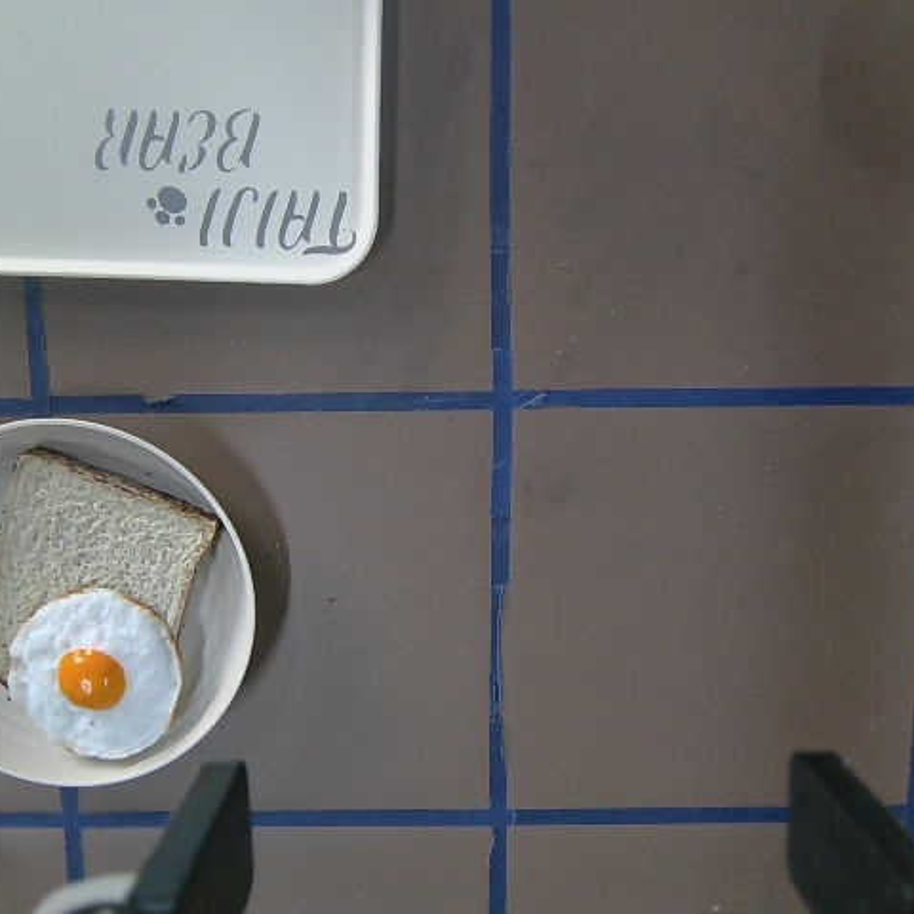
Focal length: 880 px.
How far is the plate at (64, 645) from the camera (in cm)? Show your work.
True size ≈ 19.8 cm
Edges: (64, 419), (64, 785)
Apparent size = 785 - 419 = 366 px
Depth = focal length · true size / apparent size = 880 · 19.8 / 366 = 47.6 cm
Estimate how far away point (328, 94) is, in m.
0.443
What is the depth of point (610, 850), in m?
0.506
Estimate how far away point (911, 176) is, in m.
0.450
